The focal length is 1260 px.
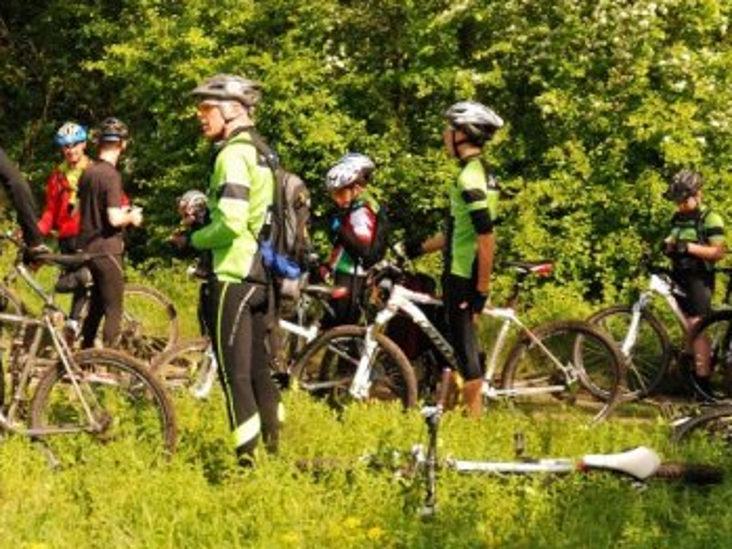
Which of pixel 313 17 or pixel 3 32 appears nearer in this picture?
pixel 313 17

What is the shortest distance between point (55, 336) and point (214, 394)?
2.33 metres

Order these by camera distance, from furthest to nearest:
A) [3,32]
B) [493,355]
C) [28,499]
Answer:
1. [3,32]
2. [493,355]
3. [28,499]

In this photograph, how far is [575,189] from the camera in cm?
1406

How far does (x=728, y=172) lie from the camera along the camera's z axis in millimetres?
14279

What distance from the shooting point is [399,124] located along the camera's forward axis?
50.7 feet

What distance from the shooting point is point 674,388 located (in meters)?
10.6

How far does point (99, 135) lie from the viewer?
10.2 metres

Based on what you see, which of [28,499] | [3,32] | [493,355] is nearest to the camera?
[28,499]

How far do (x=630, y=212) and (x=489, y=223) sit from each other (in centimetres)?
609

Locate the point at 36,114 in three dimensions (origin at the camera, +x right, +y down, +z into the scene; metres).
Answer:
(-5.18, -2.52, 19.36)

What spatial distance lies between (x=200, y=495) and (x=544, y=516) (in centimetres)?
160

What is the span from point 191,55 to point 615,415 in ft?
25.7

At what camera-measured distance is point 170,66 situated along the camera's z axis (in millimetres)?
15649

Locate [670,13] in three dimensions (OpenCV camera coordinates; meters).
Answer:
(3.36, -2.91, 14.31)

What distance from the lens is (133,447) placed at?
22.1 feet

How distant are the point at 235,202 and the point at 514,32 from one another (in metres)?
8.66

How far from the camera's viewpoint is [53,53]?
19.4m

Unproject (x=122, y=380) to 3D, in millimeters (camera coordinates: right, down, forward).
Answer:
(-1391, 606, 7138)

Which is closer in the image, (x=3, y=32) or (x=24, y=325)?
(x=24, y=325)

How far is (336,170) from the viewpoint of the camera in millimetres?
9197

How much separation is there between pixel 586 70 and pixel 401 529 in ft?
31.0

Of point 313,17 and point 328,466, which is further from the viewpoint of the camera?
point 313,17
